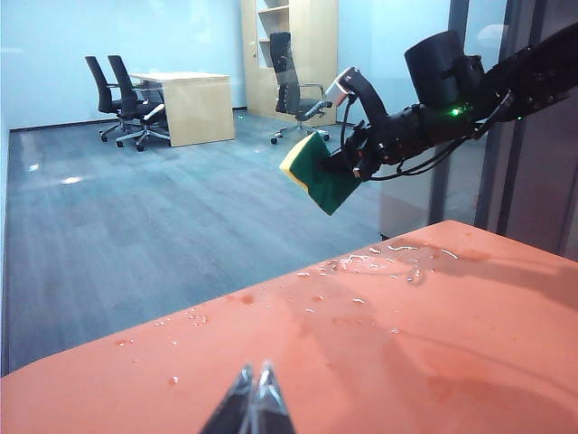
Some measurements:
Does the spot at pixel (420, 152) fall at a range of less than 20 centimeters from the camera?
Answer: No
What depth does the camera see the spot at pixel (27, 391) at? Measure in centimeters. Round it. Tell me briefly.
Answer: The spot at pixel (27, 391) has a depth from the camera of 39 centimeters.
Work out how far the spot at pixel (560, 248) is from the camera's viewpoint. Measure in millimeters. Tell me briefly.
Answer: Measured from the camera, the spot at pixel (560, 248) is 804 millimeters away.
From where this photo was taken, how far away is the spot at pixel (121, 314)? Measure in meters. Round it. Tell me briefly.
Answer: The spot at pixel (121, 314) is at a depth of 1.71 meters.
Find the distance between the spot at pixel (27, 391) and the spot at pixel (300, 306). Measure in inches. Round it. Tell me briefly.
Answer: Straight-line distance, the spot at pixel (27, 391) to the spot at pixel (300, 306): 12 inches.
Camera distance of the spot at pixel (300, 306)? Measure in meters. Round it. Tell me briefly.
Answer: The distance from the camera to the spot at pixel (300, 306) is 0.52 meters.
